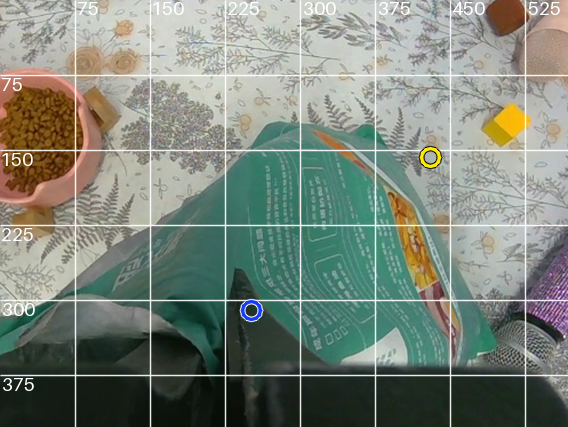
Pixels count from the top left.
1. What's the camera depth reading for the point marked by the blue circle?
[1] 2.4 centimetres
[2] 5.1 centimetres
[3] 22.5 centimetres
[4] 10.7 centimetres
[4] 10.7 centimetres
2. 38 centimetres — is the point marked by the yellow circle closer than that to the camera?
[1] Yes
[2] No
[2] No
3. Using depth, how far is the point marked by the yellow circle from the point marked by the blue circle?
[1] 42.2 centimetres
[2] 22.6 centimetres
[1] 42.2 centimetres
